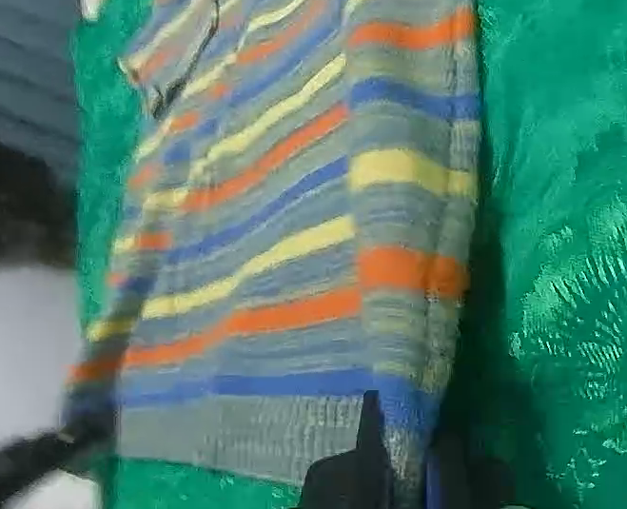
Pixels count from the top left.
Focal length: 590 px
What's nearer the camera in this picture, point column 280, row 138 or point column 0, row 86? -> point column 280, row 138
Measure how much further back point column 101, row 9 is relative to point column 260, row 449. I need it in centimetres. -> 88
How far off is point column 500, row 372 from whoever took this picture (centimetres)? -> 12
